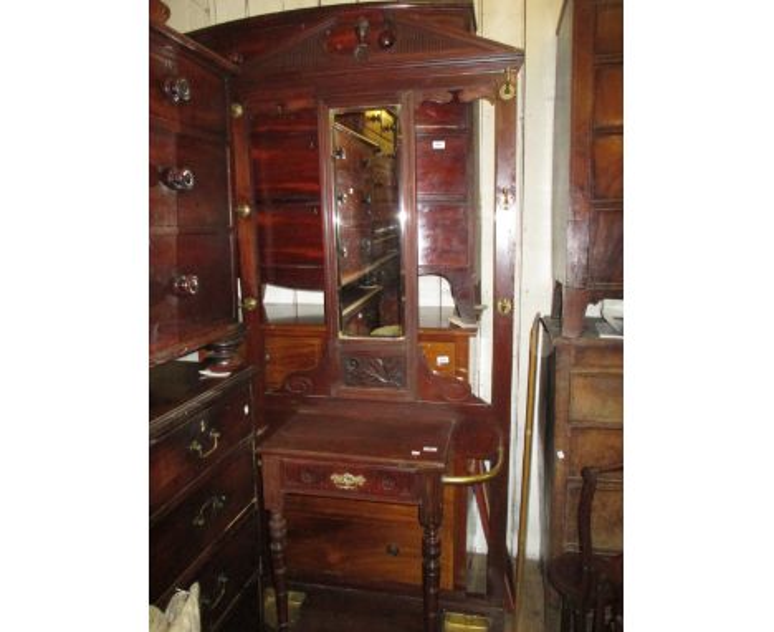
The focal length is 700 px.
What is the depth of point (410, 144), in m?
2.415
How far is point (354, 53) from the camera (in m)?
2.388
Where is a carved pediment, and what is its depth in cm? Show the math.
Position in the image: (377, 45)
Opposite edges: (245, 65), (520, 52)
Size in pixels = sqrt((520 - 245)^2 + (65 - 52)^2) = 275 px
Physical size ≈ 92.6 cm
Depth = focal length * physical size / size in pixels = 700 * 92.6 / 275 = 235.7 cm
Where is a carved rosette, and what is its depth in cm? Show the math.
Position in the image: (374, 371)
Opposite edges: (344, 369), (404, 374)
Size in pixels = sqrt((404 - 344)^2 + (374 - 369)^2) = 60 px
Physical size ≈ 21.5 cm
Depth = focal length * physical size / size in pixels = 700 * 21.5 / 60 = 250.8 cm
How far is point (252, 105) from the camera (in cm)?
253.1
